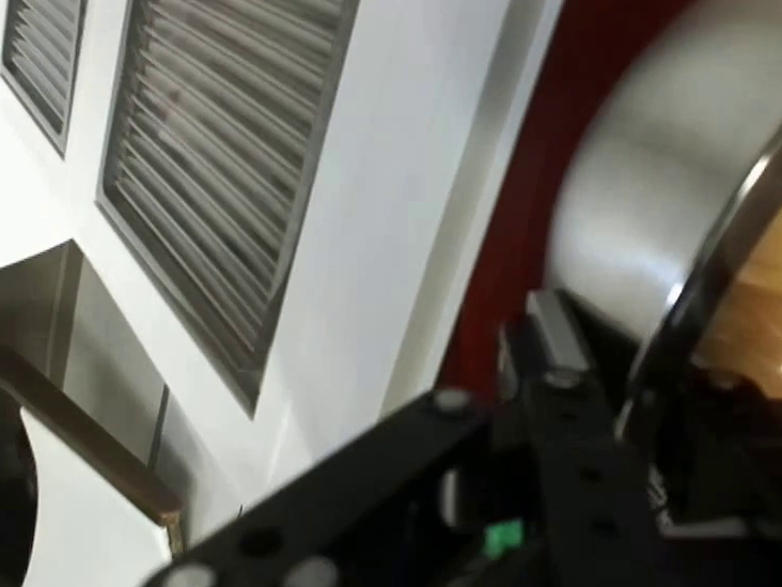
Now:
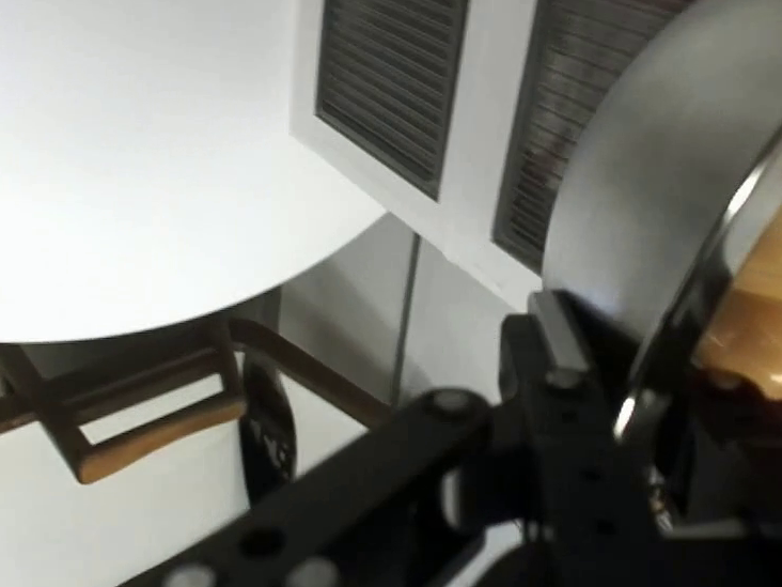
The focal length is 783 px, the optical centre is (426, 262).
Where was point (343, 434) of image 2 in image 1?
[82, 487]
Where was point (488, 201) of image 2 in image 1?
[102, 152]
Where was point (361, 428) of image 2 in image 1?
[102, 480]
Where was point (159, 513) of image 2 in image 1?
out of view
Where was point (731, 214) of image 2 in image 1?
moved
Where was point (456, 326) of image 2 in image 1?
hidden
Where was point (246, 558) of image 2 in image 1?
on the gripper
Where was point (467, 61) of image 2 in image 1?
out of view
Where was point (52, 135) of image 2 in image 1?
out of view
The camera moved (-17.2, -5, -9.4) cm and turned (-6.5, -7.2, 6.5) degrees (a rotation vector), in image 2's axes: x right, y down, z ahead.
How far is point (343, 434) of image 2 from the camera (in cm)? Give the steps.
In image 1: (82, 487)
Lens distortion: small
Without the rotation = (82, 487) rotated by (6.5, 7.2, -6.5) degrees = (222, 415)
Parallax in x = 222 - 343 = -121 px
Pixels from centre = 222 - 426 = -204 px
Depth = (focal length · move right - pixels from centre · move ahead) / parallax = (783 · (-17.2) - (-204) · (-9.4)) / (-121) = (-13467.6 - 1917.6) / (-121) = -15385.2 / (-121) = 127.2 cm
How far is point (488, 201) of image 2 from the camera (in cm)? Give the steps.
In image 1: (102, 152)
Lens distortion: small
Without the rotation = (102, 152) rotated by (6.5, 7.2, -6.5) degrees = (192, 98)
Parallax in x = 192 - 488 = -296 px
Pixels from centre = 192 - 426 = -234 px
Depth = (focal length · move right - pixels from centre · move ahead) / parallax = (783 · (-17.2) - (-234) · (-9.4)) / (-296) = (-13467.6 - 2199.6) / (-296) = -15667.2 / (-296) = 52.9 cm
